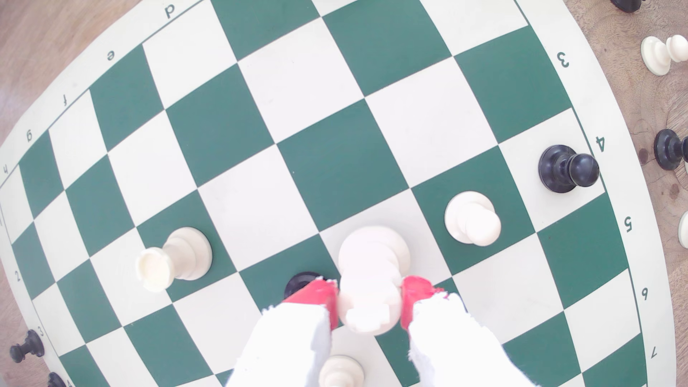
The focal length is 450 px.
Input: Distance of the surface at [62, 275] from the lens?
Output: 17.5 cm
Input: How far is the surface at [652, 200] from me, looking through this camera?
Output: 15.5 cm
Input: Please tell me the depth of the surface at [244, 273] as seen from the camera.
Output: 16.7 cm
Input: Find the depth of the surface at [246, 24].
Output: 15.9 cm
